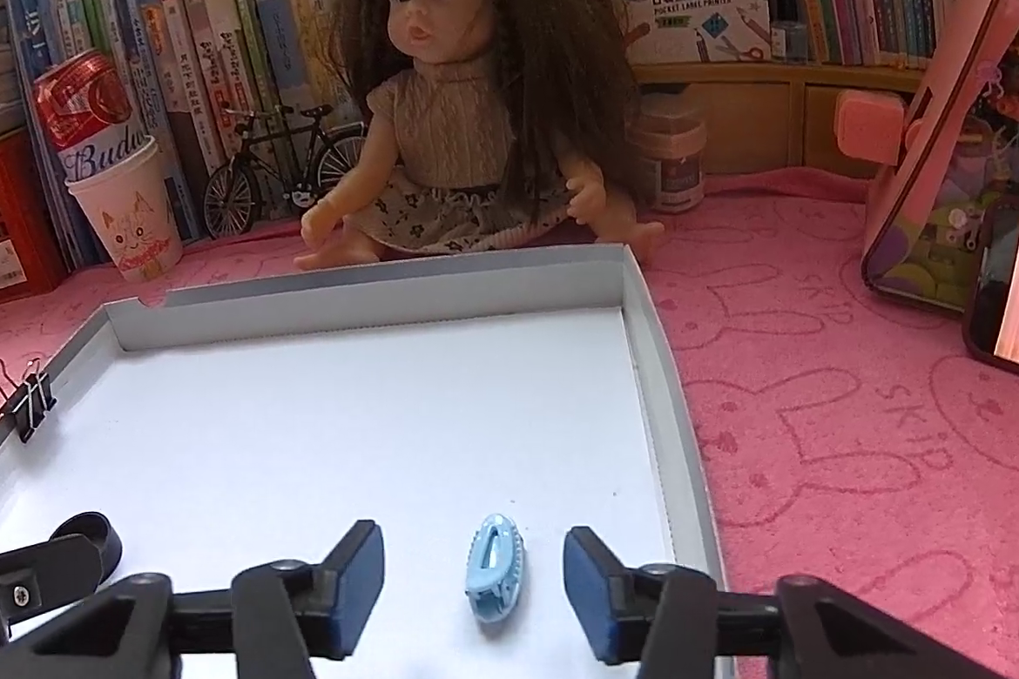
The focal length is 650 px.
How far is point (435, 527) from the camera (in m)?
0.219
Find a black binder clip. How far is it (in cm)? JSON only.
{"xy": [26, 400], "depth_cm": 26.7}
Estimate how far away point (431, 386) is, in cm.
28.5
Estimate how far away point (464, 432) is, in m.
0.257
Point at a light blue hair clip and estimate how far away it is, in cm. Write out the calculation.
Location: (496, 576)
Edge pixels: (466, 568), (524, 574)
Apparent span = √((524 - 466)² + (574 - 568)²) = 58 px
Physical span ≈ 1.7 cm
Distance = focal length · physical span / apparent span = 650 · 1.7 / 58 = 19.1 cm
